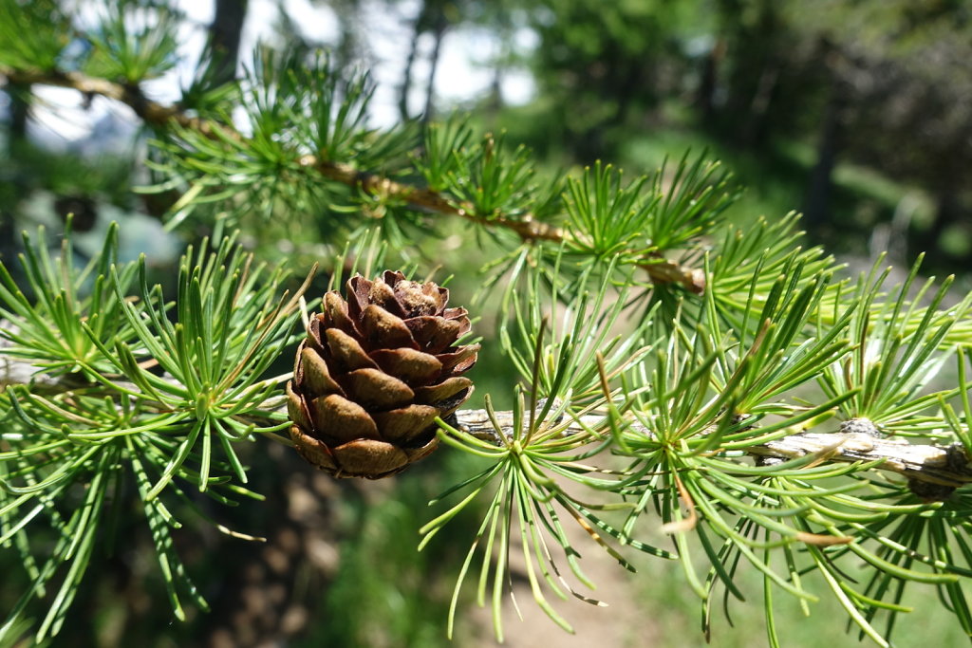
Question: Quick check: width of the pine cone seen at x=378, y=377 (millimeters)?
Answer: ~25 millimeters

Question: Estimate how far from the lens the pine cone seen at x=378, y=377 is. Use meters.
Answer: ~0.103 meters

